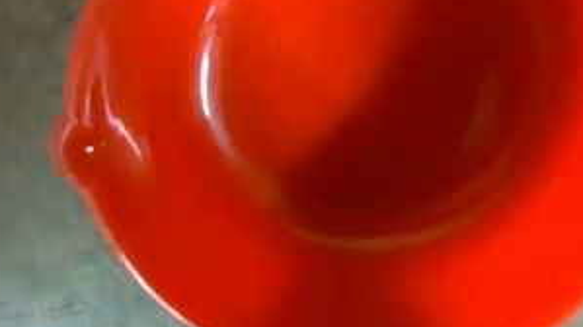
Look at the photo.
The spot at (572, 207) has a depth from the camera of 79 millimetres.
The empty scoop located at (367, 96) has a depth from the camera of 83 millimetres.
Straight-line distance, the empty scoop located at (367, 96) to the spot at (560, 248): 32 millimetres.
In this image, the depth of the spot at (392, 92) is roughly 83 millimetres.
